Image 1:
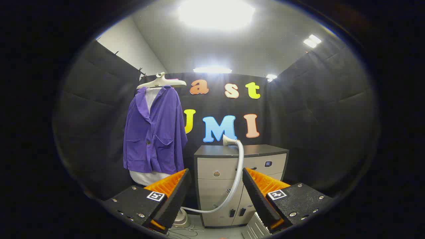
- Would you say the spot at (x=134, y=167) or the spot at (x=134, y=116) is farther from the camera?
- The spot at (x=134, y=116).
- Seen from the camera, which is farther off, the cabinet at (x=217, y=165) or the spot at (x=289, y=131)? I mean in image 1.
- The spot at (x=289, y=131).
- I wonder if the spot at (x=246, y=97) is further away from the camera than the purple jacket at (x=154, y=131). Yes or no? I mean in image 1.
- Yes.
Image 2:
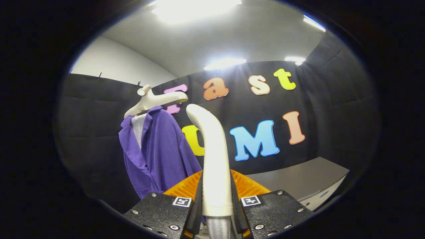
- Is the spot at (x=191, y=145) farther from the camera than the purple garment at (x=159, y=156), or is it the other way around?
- The spot at (x=191, y=145).
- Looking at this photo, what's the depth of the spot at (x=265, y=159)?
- 0.745 meters.
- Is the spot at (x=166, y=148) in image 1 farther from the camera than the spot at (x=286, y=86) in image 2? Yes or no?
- No.
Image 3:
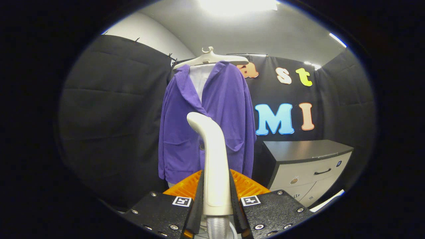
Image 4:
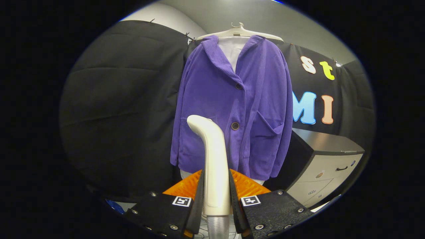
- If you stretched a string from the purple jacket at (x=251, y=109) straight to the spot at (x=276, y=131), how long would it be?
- 0.095 meters.
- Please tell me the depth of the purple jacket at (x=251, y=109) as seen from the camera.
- 0.261 meters.
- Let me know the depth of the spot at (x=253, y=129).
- 0.268 meters.
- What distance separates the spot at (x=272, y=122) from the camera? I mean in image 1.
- 1.081 meters.
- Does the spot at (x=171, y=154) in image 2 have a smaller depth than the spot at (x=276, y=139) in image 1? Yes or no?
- Yes.
